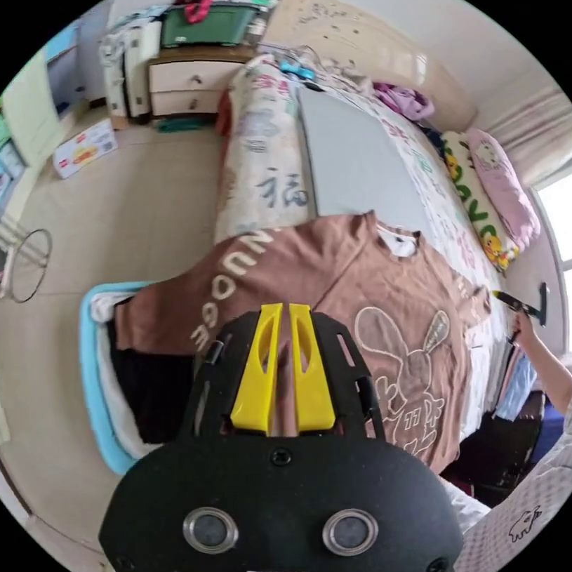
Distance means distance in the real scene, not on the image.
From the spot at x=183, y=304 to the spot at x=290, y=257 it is 19.9 cm.
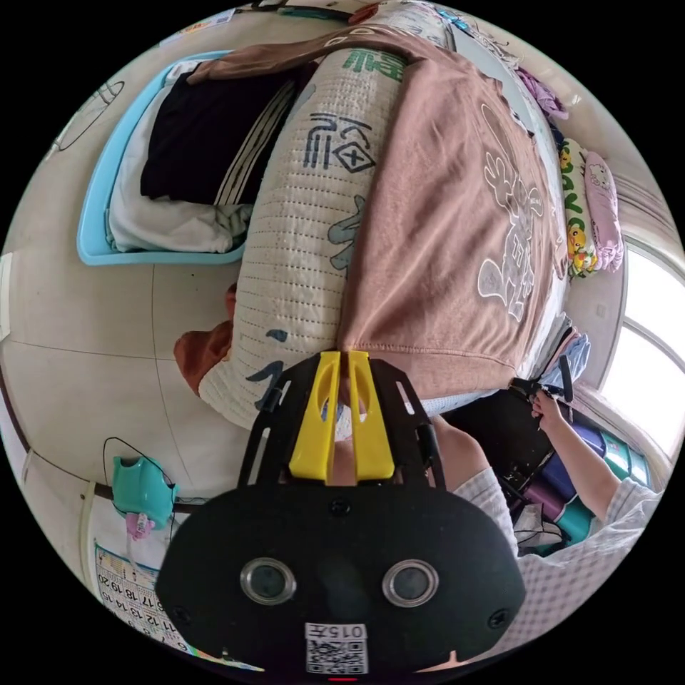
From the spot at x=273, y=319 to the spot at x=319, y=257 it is 4.9 cm.
